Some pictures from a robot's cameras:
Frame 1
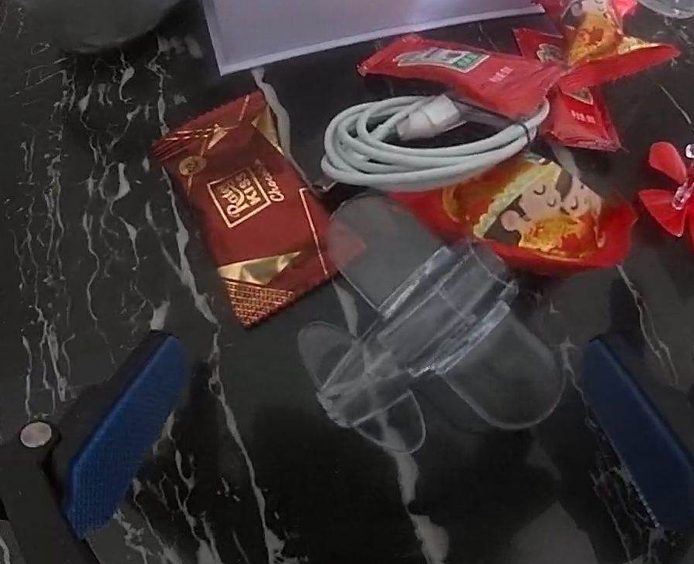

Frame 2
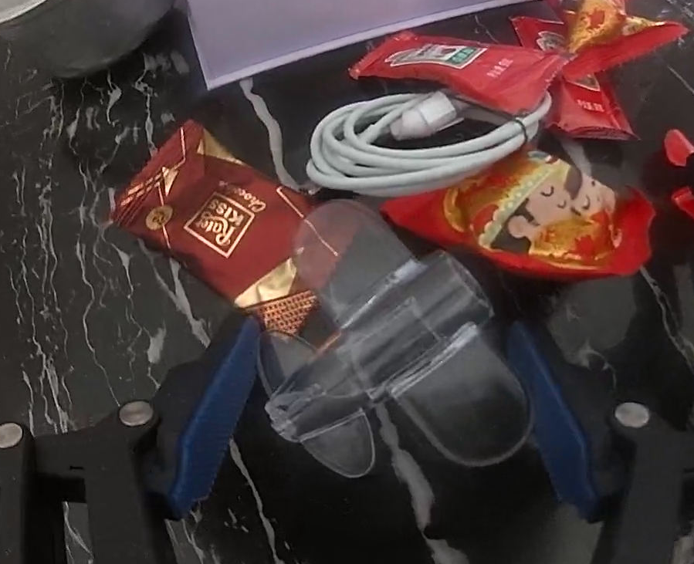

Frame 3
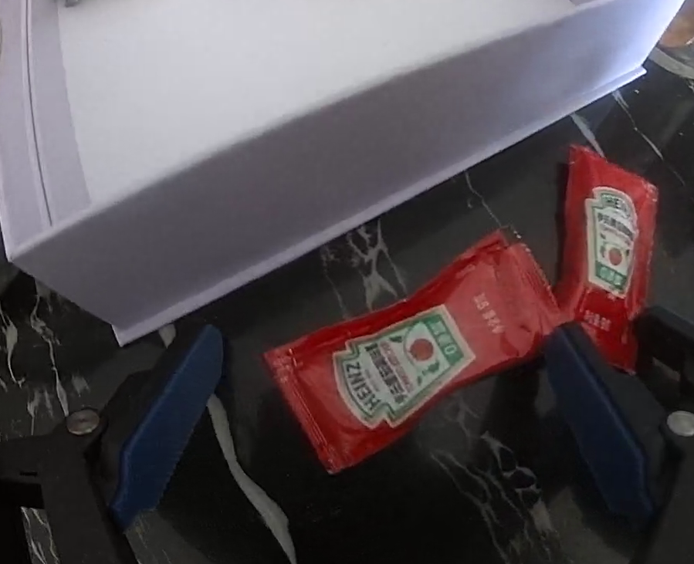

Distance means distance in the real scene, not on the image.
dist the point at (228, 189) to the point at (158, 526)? 94 mm
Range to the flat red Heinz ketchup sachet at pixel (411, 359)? 120 mm
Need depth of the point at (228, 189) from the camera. 91 mm
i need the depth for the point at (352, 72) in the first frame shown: 172 mm
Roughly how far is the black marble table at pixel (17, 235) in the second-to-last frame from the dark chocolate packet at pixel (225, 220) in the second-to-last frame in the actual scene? 89 mm
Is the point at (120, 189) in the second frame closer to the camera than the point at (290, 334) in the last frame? no
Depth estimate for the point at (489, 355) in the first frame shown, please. 138 mm
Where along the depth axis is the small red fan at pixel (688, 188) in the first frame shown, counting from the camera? 142 mm
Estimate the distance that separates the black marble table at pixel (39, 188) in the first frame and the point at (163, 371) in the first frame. 100 mm
